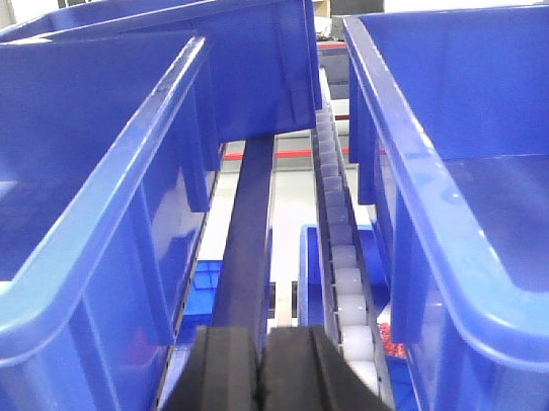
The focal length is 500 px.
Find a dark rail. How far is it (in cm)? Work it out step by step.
Location: (246, 232)
Endpoints: (227, 238), (269, 241)
Span in pixels = √((269 − 227)² + (241 − 238)²) = 42 px
True span ≈ 4.1 cm
Distance = focal length × true span ÷ span in pixels = 500 × 4.1 ÷ 42 = 48.8 cm
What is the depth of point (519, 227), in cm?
47.1
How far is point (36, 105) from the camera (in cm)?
58.2
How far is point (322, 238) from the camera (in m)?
0.486
